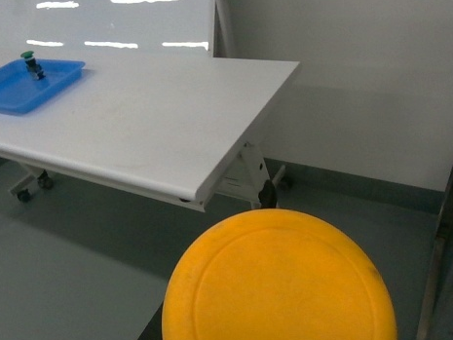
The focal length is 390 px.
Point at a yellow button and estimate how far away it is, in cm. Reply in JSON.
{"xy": [280, 315], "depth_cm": 6.5}
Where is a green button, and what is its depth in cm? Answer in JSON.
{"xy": [27, 60], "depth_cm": 108.1}
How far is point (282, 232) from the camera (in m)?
0.07
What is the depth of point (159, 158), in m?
0.71
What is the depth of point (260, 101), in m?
0.80
